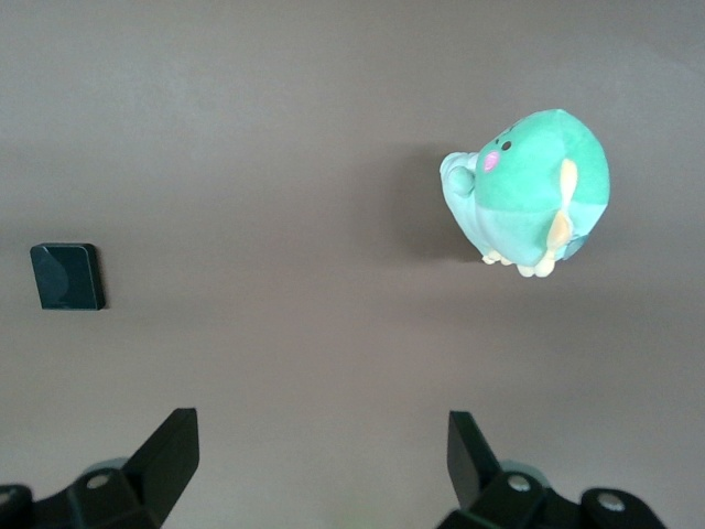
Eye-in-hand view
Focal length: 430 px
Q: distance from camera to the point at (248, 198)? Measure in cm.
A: About 50.4 centimeters.
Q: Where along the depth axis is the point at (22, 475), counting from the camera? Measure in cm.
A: 61.7 centimeters from the camera.
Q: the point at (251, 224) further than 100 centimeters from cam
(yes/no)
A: No
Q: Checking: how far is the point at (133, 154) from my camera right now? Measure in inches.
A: Depth: 19.5 inches.
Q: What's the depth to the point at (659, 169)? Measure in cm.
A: Approximately 48.3 centimeters.
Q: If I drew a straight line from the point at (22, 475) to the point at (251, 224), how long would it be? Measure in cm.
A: I'd say 51.7 centimeters.
